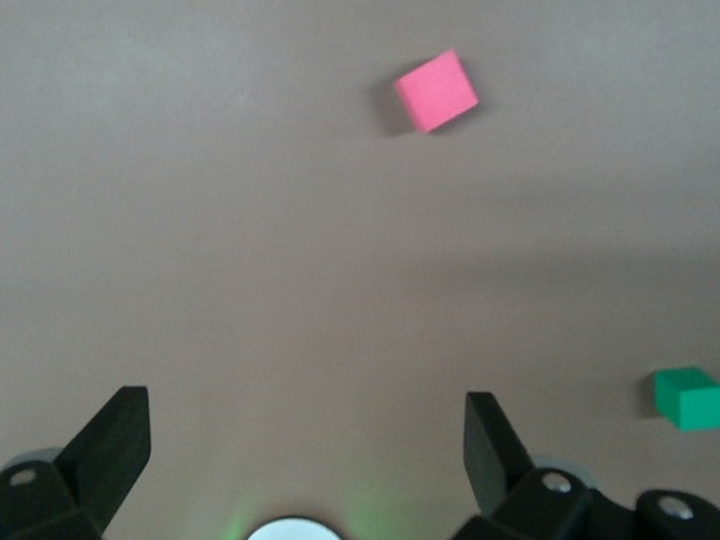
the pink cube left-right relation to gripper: right
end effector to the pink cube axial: 38.6 centimeters
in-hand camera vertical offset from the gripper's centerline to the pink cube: up by 15.3 centimeters
